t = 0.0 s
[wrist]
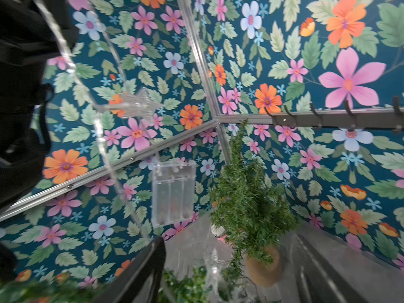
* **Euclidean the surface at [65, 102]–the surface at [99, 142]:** 15.7 cm.
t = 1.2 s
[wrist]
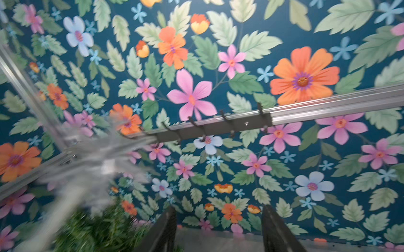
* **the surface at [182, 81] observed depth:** 39.2 cm.
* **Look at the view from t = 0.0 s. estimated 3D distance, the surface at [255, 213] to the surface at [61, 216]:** 71.2 cm.
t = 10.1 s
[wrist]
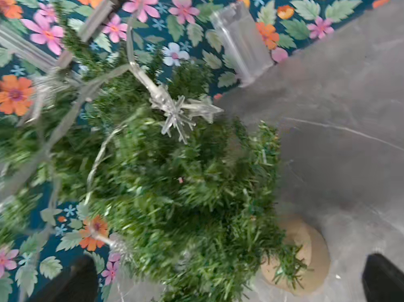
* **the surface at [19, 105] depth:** 83.0 cm.
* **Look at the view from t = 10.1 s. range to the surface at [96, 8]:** 67.7 cm.
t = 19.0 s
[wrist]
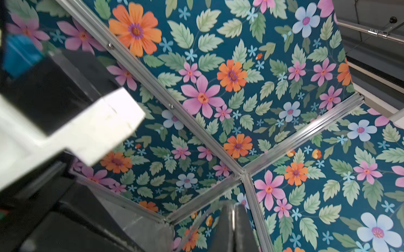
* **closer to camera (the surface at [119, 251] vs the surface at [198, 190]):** The surface at [119, 251].
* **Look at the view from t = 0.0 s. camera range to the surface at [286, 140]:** 57.5 cm.
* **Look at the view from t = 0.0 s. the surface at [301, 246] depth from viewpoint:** 8.2 cm.
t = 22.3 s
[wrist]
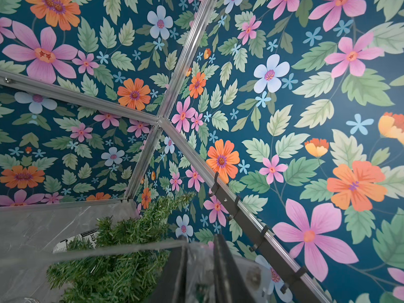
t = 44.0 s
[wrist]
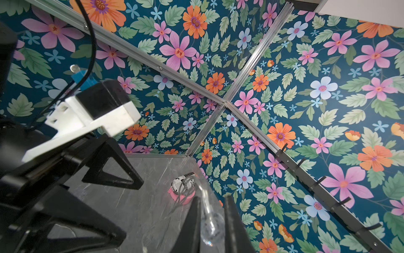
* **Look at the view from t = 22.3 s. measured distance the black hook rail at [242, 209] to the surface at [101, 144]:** 57.0 cm.
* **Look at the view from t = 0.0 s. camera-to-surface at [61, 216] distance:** 69.9 cm.
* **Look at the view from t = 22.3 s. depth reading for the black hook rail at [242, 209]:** 40.8 cm.
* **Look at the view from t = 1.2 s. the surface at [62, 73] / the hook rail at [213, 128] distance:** 51.3 cm.
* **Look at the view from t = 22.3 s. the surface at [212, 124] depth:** 53.0 cm.
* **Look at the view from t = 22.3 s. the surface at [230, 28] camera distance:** 51.8 cm.
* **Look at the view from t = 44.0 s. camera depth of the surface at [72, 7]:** 35.4 cm.
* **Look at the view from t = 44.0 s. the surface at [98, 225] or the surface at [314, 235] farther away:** The surface at [314, 235].
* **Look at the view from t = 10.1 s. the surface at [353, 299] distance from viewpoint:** 35.3 cm.
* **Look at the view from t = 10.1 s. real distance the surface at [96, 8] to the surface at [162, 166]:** 60.7 cm.
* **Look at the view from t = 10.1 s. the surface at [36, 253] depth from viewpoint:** 80.0 cm.
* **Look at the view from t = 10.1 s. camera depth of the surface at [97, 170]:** 23.2 cm.
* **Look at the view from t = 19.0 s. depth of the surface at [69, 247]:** 11.4 cm.
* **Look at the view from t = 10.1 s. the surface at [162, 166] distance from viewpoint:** 24.7 cm.
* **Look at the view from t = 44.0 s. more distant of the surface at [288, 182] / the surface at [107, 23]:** The surface at [288, 182].
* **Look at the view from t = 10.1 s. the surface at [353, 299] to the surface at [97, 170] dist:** 34.3 cm.
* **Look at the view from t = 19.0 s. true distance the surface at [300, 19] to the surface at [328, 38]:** 12.1 cm.
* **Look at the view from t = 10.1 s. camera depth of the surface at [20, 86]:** 84.1 cm.
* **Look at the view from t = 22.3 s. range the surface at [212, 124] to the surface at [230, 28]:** 28.1 cm.
